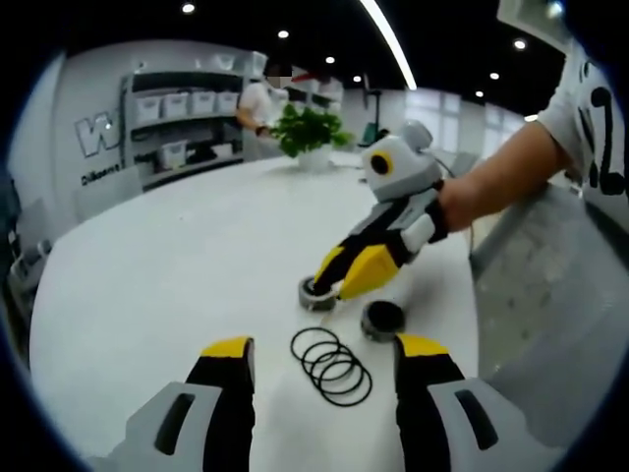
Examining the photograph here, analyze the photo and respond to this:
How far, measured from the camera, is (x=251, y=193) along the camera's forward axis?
0.599m

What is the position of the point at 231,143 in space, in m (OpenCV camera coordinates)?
(-1.209, -1.341, 2.427)

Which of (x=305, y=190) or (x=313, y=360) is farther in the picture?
(x=305, y=190)

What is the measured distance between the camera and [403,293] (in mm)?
235

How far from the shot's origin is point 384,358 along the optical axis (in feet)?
0.524

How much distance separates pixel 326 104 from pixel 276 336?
477.2 centimetres

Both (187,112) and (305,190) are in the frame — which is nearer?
(305,190)

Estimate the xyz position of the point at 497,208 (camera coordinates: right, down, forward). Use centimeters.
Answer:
(22.4, -4.2, 19.1)

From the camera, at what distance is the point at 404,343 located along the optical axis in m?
0.092

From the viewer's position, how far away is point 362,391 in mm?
132

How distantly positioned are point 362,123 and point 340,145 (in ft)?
14.930

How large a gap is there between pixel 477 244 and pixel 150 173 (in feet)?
9.565

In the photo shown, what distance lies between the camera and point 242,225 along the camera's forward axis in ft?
1.284

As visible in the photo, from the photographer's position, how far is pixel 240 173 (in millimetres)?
913

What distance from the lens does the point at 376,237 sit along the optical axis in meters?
0.175

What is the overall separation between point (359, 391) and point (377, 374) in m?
0.023

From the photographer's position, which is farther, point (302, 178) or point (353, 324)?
point (302, 178)

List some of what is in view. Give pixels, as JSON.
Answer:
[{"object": "loose rubber rings", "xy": [331, 363]}]
